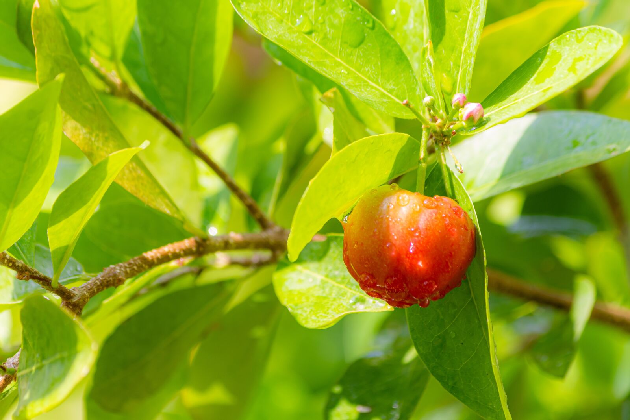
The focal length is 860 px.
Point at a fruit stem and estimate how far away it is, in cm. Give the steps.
Position in the image: (422, 161)
Edges: (419, 193), (425, 126)
Size in the image = √((425 − 419)² + (193 − 126)²) = 67 px
Actual size ≈ 1.1 cm
Depth = focal length × actual size ÷ size in the image = 860 × 1.1 ÷ 67 = 14.1 cm
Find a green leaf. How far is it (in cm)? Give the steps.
Position in the image: (549, 73)
Edges: (466, 131), (614, 31)
Size in the image = √((614 − 466)² + (131 − 31)²) = 179 px
Actual size ≈ 2.8 cm
Depth = focal length × actual size ÷ size in the image = 860 × 2.8 ÷ 179 = 13.5 cm
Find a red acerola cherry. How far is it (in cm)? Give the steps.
Position in the image: (408, 245)
Edges: (343, 237), (474, 254)
Size in the image = √((474 − 343)² + (254 − 237)²) = 132 px
Actual size ≈ 2.0 cm
Depth = focal length × actual size ÷ size in the image = 860 × 2.0 ÷ 132 = 13.0 cm
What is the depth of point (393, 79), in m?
0.15
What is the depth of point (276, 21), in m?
0.14
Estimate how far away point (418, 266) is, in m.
0.13
